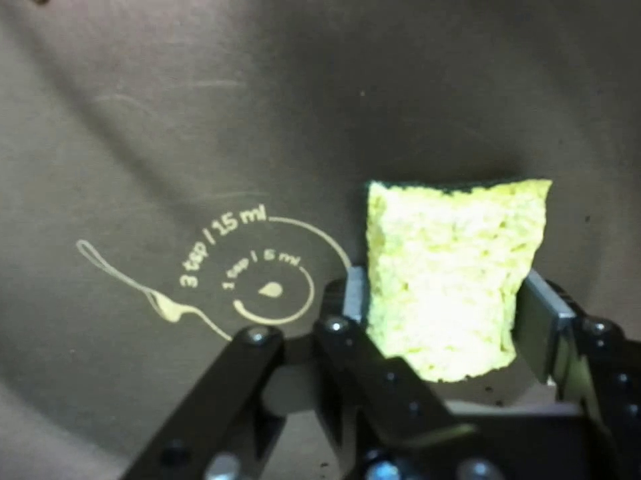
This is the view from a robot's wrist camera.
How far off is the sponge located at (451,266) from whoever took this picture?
139 millimeters
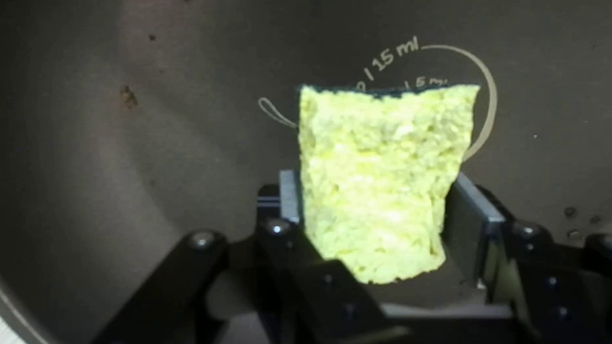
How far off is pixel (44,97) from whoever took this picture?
163 millimeters
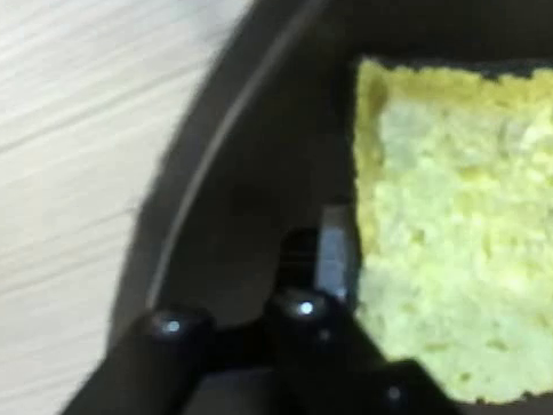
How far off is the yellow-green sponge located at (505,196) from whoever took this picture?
138 millimeters
